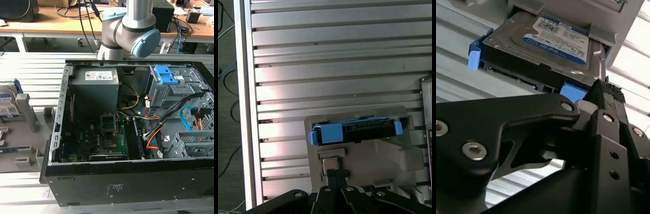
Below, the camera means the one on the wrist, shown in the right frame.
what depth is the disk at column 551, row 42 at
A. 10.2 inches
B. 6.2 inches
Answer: A
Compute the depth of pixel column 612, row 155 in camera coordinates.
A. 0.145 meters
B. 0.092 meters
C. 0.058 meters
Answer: B
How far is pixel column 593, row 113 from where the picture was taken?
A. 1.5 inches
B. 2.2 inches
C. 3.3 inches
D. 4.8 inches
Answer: D
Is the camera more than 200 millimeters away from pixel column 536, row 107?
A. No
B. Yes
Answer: A
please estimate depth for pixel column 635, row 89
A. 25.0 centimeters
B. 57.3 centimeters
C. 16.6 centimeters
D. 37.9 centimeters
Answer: D
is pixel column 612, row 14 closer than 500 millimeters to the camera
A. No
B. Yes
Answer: B
